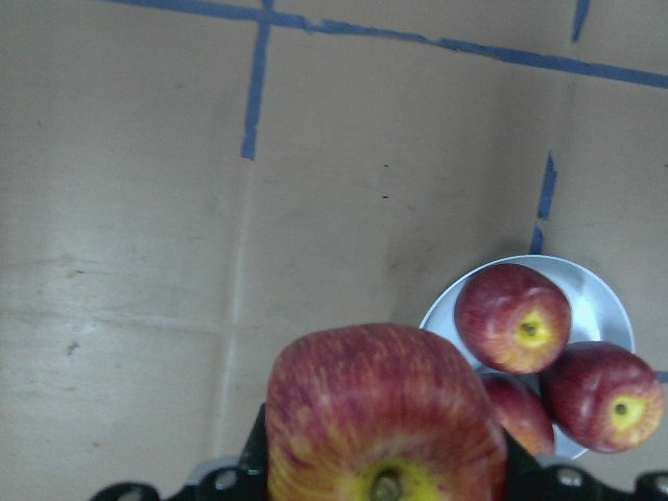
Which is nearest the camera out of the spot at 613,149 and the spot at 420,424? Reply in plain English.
The spot at 420,424 is closest.
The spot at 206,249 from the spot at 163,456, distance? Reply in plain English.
~176 mm
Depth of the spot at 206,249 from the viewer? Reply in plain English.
Roughly 375 mm.
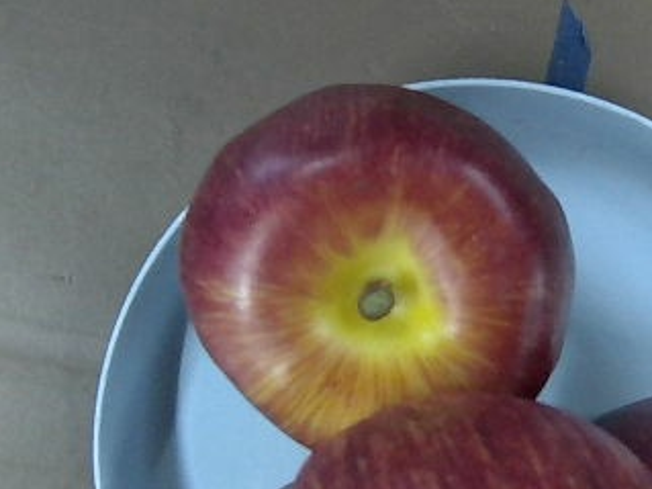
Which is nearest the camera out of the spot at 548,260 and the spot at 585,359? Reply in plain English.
The spot at 548,260 is closest.
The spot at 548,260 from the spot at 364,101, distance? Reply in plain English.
~46 mm
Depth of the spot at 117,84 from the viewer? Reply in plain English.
Roughly 247 mm.
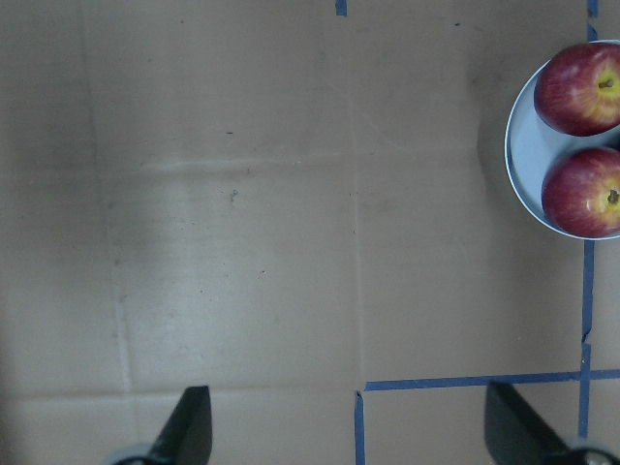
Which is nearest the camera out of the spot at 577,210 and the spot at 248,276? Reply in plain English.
The spot at 577,210 is closest.
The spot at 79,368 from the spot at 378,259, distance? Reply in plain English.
~334 mm
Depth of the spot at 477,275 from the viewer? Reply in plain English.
Roughly 458 mm.
